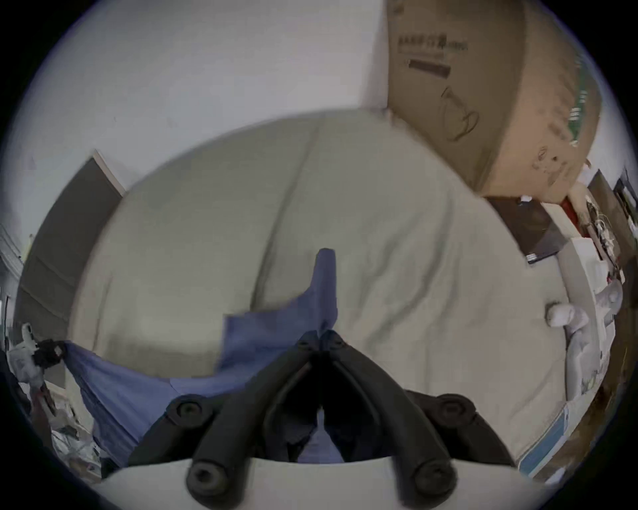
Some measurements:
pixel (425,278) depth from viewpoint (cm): 21.9
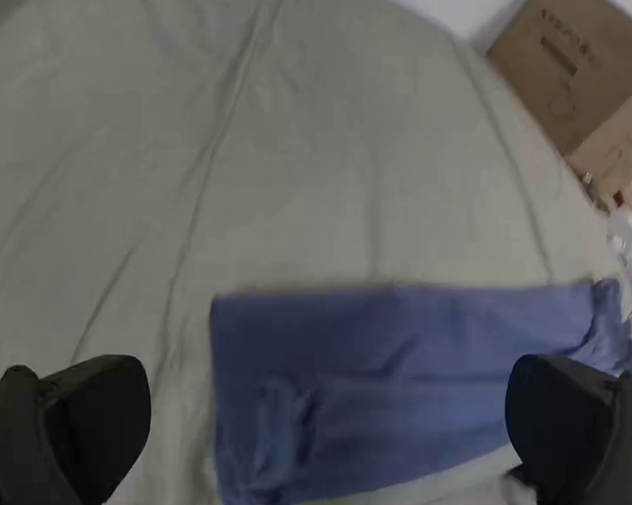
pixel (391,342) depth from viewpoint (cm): 25.9
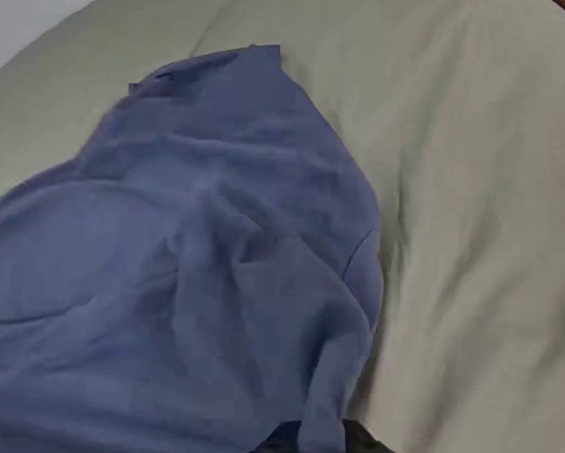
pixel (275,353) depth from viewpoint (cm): 18.3
